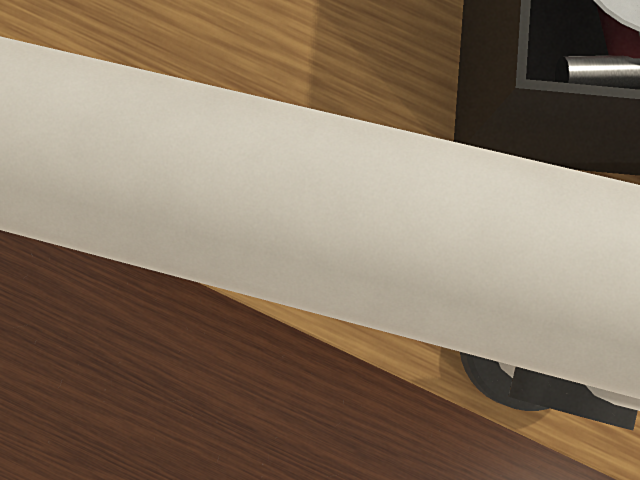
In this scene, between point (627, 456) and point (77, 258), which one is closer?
point (627, 456)

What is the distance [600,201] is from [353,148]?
0.070 m

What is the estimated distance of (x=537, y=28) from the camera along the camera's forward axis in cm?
76.2

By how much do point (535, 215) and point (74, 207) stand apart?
13.2 cm

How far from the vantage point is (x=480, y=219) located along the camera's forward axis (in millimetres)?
237

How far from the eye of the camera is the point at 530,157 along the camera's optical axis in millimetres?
720

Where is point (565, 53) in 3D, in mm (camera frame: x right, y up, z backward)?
(215, 163, -761)

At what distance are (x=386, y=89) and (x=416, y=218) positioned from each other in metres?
0.534

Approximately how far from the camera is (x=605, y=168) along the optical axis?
737 millimetres

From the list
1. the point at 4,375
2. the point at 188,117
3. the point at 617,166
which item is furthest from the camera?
the point at 4,375

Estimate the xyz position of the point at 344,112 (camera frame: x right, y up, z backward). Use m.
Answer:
(0.021, 0.110, -0.754)

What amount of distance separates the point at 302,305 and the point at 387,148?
55mm

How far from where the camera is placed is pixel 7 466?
1426mm

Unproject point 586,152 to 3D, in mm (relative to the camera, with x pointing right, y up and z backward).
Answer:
(210, 69, -685)

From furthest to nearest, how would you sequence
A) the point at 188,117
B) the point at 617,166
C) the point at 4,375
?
the point at 4,375, the point at 617,166, the point at 188,117

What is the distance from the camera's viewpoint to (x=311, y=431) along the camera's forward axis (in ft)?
4.738

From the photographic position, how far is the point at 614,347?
23.5cm

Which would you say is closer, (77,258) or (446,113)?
(446,113)

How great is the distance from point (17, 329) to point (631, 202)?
1355 mm

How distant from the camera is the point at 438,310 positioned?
24.4 centimetres

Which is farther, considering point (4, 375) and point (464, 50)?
point (4, 375)

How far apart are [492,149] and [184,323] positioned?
0.866m

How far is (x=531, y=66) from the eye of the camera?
0.759 metres
